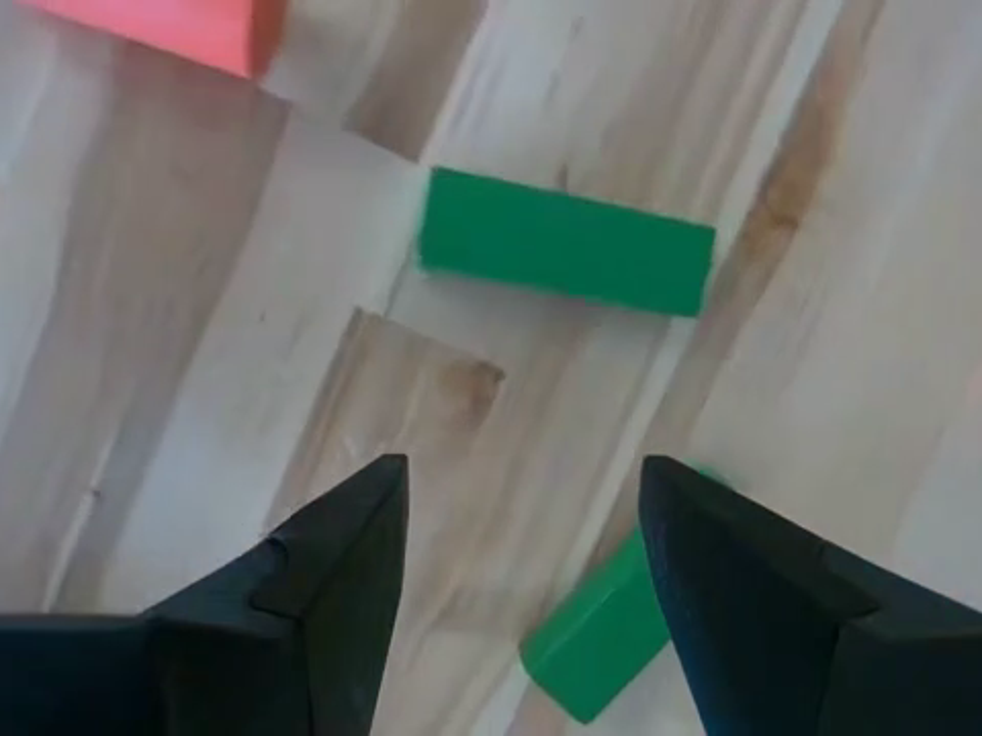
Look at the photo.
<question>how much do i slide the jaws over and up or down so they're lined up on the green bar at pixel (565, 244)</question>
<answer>right: 1.2 cm, then up: 2.9 cm</answer>
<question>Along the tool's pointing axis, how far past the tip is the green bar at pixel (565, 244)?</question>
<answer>~6.9 cm</answer>
